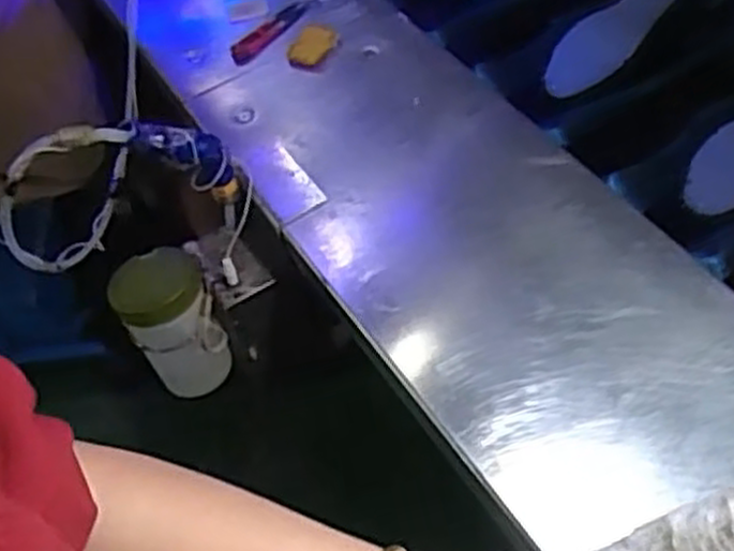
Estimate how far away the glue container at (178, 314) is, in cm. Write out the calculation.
Endpoints: (143, 254), (198, 398)
Physical size ≈ 13.5 cm
Apparent size = √((198 − 143)² + (398 − 254)²) = 154 px
Focal length ≈ 850 px
Depth = focal length × physical size / apparent size = 850 × 13.5 / 154 = 74.5 cm
